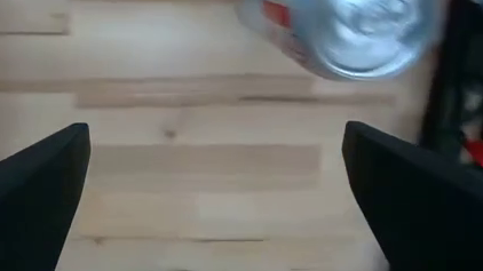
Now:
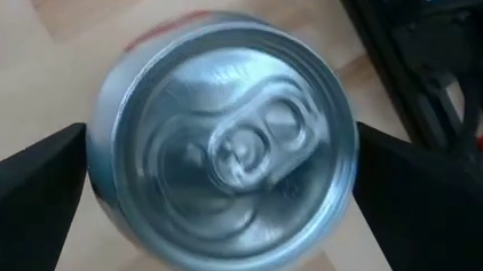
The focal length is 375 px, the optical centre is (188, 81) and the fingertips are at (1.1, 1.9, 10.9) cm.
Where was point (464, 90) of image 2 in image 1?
[482, 103]
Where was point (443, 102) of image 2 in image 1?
[464, 99]
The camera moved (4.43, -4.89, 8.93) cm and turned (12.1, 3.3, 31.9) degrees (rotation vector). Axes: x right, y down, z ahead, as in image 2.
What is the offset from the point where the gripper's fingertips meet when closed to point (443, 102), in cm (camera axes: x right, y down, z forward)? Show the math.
In image 1: (464, 99)
Lens distortion: small
Without the rotation = (464, 99) rotated by (-12.1, -3.3, -31.9) degrees = (421, 36)
Disparity in y = 36 - 102 = -66 px
Pixels from centre = 36 - 81 = -45 px
Depth = (focal length * move down - pixels from centre * move ahead) / disparity = (375 * (-4.89) - (-45) * 8.93) / (-66) = (-1833.75 - (-401.85)) / (-66) = -1431.9 / (-66) = 21.7 cm
Right of the camera ~ 15.0 cm
Down from the camera ~ 1.2 cm
Offset = (right, down, depth) - fingertips = (15.0, 1.2, 21.7) - (1.1, 1.9, 10.9) = (13.9, -0.7, 10.8) cm
Would closing now pinch that exact spot? no
